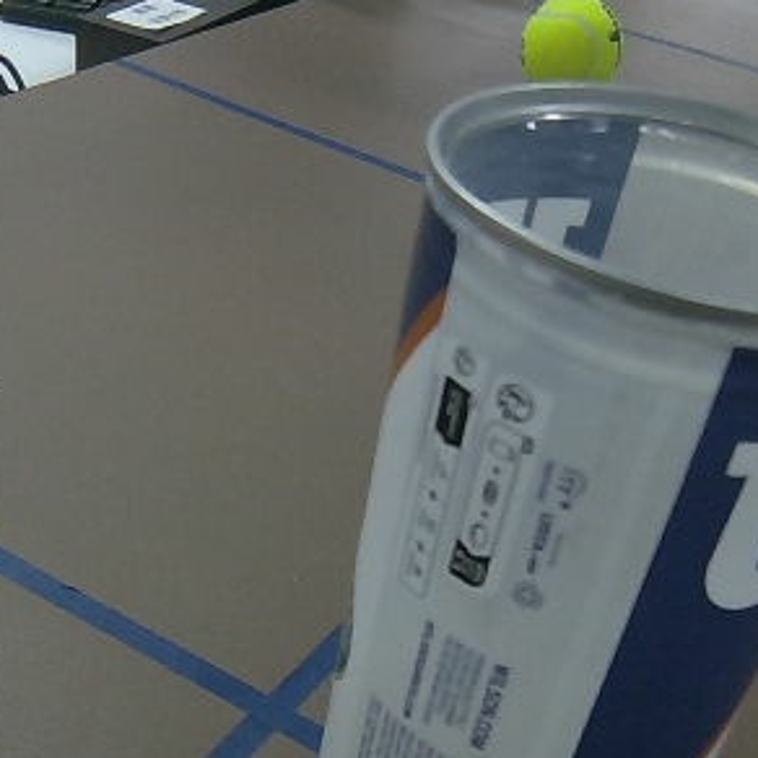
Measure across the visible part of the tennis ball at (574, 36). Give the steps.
Real span ≈ 6.4 cm
Endpoints: (523, 36), (621, 36)
Span in pixels = 621 - 523 = 98 px
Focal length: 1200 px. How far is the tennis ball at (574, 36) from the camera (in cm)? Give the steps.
Distance = focal length × real span / span in pixels = 1200 × 6.4 / 98 = 78.4 cm
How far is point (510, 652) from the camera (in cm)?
18.4
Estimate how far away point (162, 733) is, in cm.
35.5
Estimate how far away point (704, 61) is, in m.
0.937
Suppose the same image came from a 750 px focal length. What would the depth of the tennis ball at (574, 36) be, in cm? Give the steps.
Distance = focal length × real span / span in pixels = 750 × 6.4 / 98 = 49.0 cm
